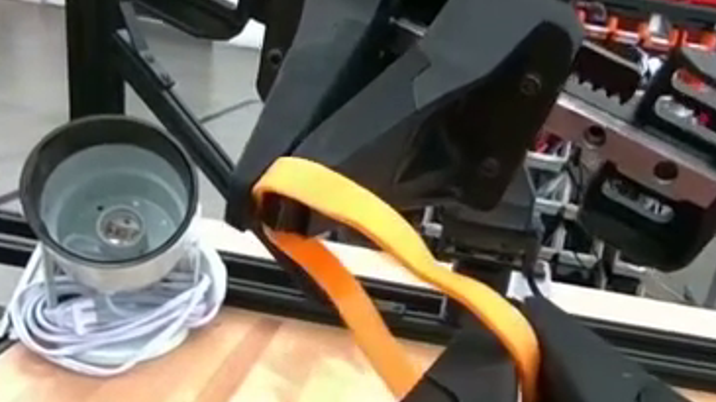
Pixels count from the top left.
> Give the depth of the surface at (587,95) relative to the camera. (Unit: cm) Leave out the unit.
16.3
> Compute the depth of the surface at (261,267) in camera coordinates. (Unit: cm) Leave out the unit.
64.3
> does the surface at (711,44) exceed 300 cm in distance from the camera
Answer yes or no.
no
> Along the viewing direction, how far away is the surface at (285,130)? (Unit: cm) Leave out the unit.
12.6
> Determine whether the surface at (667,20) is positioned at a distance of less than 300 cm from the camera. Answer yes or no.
yes
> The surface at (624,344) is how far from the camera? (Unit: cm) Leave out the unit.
59.0
